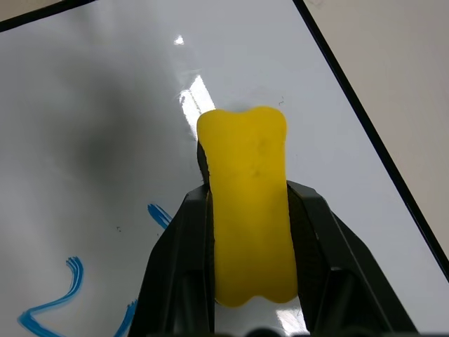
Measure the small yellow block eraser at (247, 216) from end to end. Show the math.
Physical span ≈ 6.0 cm
Opposite edges: (240, 113), (253, 295)
Apparent span = √((253 - 240)² + (295 - 113)²) = 182 px
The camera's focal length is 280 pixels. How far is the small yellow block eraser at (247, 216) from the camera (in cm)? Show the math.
Distance = focal length · physical span / apparent span = 280 · 6.0 / 182 = 9.2 cm
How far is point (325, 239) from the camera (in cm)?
6.7
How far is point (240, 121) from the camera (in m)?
0.098
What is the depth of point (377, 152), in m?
0.130
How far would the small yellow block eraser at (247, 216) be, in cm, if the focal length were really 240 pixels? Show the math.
Distance = focal length · physical span / apparent span = 240 · 6.0 / 182 = 7.9 cm
